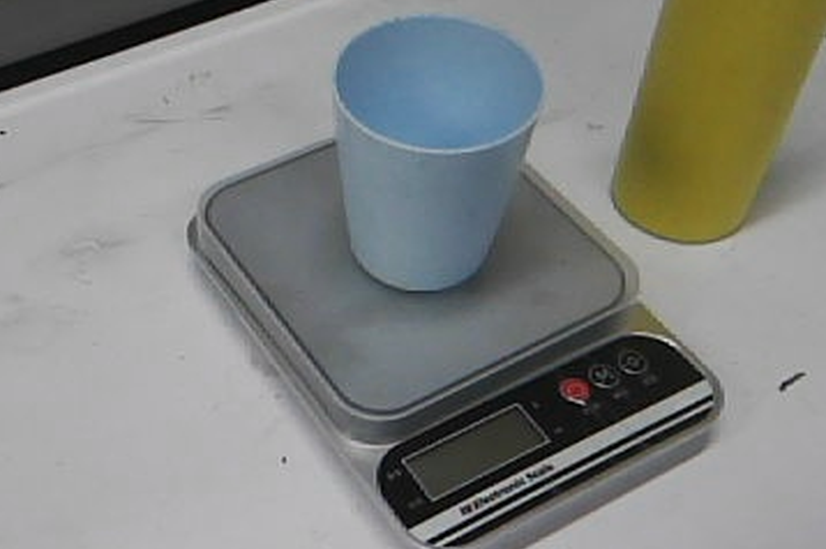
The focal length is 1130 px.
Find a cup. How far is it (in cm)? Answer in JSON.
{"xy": [439, 93], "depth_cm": 43.8}
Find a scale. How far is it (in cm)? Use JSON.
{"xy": [494, 404], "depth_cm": 43.6}
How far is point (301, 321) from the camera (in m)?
0.44
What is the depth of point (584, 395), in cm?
44.0
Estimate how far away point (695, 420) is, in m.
0.44
